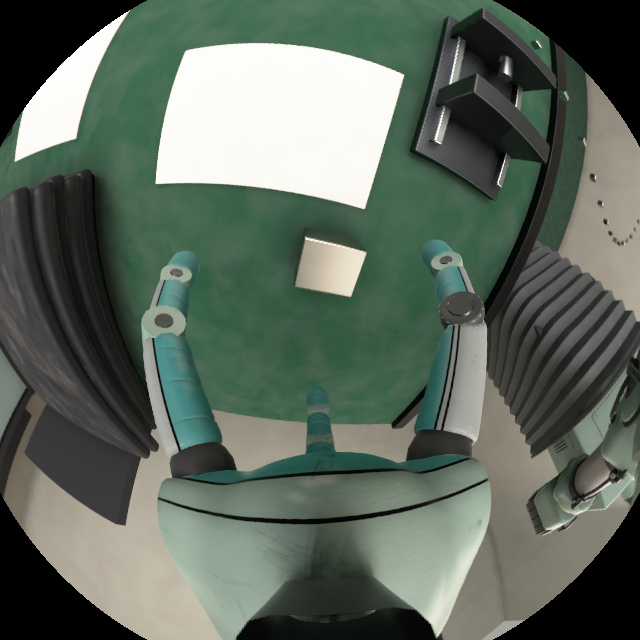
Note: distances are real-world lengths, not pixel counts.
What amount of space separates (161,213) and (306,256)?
0.557 ft

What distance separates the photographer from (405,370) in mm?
343

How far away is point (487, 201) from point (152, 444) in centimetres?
63.8

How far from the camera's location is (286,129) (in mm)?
140

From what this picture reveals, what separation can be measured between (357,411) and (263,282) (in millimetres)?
318

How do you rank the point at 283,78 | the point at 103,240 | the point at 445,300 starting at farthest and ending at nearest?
the point at 103,240, the point at 283,78, the point at 445,300

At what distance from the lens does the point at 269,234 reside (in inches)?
8.00

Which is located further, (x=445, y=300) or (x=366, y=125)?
(x=366, y=125)

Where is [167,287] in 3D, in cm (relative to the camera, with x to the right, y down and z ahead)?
(-6.5, -1.4, 7.7)

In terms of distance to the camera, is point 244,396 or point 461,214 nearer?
point 461,214

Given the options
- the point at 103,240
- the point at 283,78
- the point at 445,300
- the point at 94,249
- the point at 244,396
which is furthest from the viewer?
the point at 244,396

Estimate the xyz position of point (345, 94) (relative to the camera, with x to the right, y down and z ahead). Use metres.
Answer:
(0.023, -0.201, 0.120)

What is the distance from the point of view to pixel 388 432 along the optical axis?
1721 mm

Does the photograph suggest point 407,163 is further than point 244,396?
No

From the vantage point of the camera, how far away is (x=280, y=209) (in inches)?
7.44

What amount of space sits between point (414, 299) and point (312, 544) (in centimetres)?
27.7

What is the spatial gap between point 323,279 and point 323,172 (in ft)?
0.331

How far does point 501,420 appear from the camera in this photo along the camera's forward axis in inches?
51.79

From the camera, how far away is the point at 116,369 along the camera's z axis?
0.700 ft

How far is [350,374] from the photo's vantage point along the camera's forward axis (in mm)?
337

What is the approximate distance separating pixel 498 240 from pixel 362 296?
0.208 metres

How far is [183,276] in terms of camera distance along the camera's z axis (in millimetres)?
88

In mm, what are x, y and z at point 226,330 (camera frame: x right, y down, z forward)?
(-123, 14, 270)
